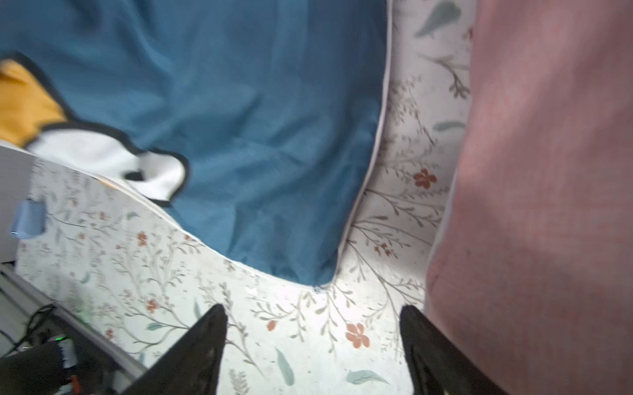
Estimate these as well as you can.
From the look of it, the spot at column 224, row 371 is 21.6 cm from the camera.
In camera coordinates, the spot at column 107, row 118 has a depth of 12.7 cm.
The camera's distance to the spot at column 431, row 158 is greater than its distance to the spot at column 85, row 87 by 4.0 cm.
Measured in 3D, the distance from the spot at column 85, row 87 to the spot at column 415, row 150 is 20.8 cm.
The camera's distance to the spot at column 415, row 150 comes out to 16.5 cm.
